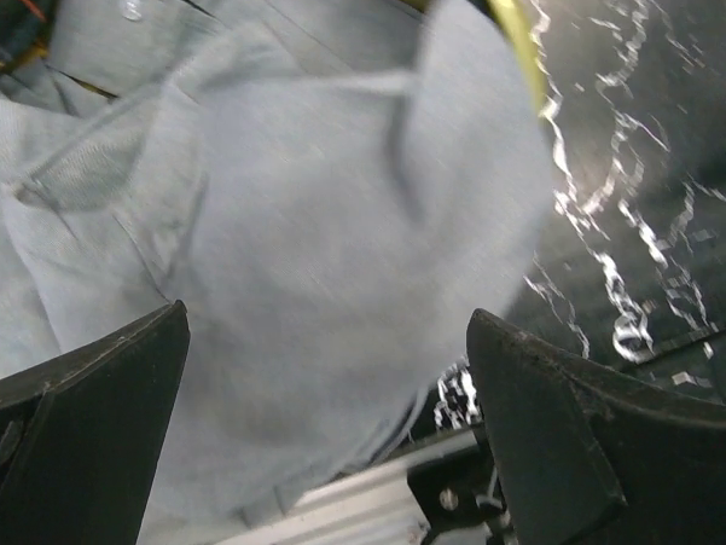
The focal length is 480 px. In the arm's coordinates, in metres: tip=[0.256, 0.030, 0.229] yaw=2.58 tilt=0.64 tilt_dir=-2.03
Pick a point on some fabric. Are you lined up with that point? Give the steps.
Fabric: pixel (3, 1)
Where the gripper would land, going straight down: (353, 217)
Offset right in the image ≈ -0.148 m
Offset up in the image ≈ 0.116 m
Image right, in the arm's axes = (cos(yaw), sin(yaw)) = (cos(2.58), sin(2.58)) = (-0.846, 0.533)
Image up, in the arm's axes = (-sin(yaw), cos(yaw)) = (-0.533, -0.846)
Move = offset right × image right + offset up × image up = -0.148 × (-0.846, 0.533) + 0.116 × (-0.533, -0.846) = (0.063, -0.177) m
Target = tip + move = (0.256, 0.030) + (0.063, -0.177) = (0.319, -0.147) m
Length of the move = √(0.063² + (-0.177)²) = 0.188 m
Lined up (within 0.02 m)? 0.188 ≥ 0.02, so no
